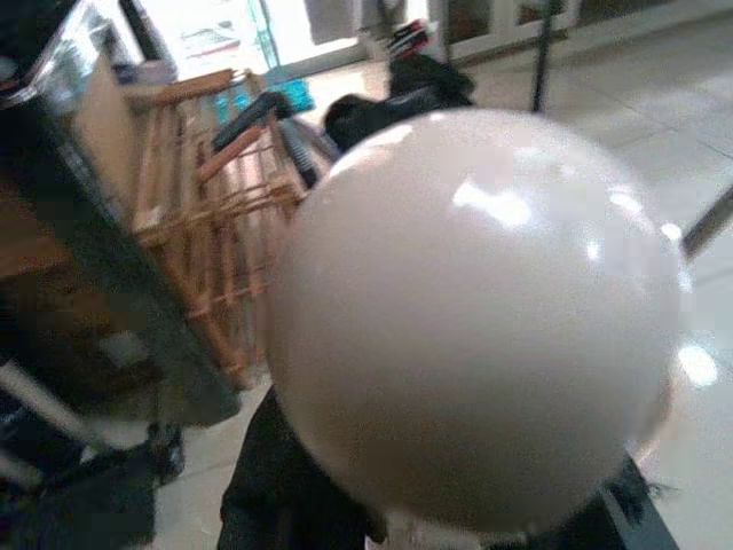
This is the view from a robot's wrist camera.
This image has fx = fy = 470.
distance from camera to the point at x=22, y=105?
A: 50.4 centimeters
B: 28.2 centimeters
Answer: A
the depth at the point at x=156, y=526?
A: 83.0 centimeters
B: 169.4 centimeters
Answer: A
I'd like the distance from the camera to the point at x=22, y=524.
A: 272.4 centimeters
B: 148.4 centimeters
C: 80.9 centimeters
D: 499.8 centimeters
Answer: C
From this vantage point, how far off is the point at x=196, y=480?
A: 41.9 centimeters
B: 60.6 centimeters
C: 87.6 centimeters
Answer: C
distance from the point at x=156, y=526 to the point at x=22, y=105?
A: 153.7 centimeters
B: 71.1 centimeters
C: 332.1 centimeters
Answer: B
How far does the point at x=196, y=480 sit from the point at x=293, y=458?
A: 94.9 centimeters
B: 51.5 centimeters
Answer: A
Need depth of the point at x=293, y=458 from the camera.
A: 6.1 centimeters
B: 3.2 centimeters
C: 11.7 centimeters
D: 22.4 centimeters
Answer: A
What's the depth to the point at x=502, y=360?
A: 4.2 centimeters
B: 1.1 centimeters
C: 2.2 centimeters
D: 0.6 centimeters
Answer: A
